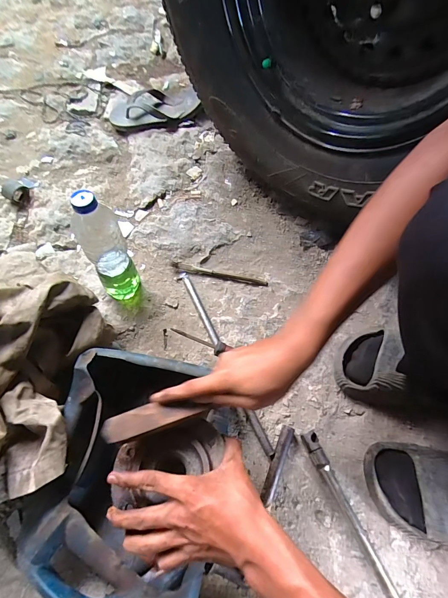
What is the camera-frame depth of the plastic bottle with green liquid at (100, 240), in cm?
51.0
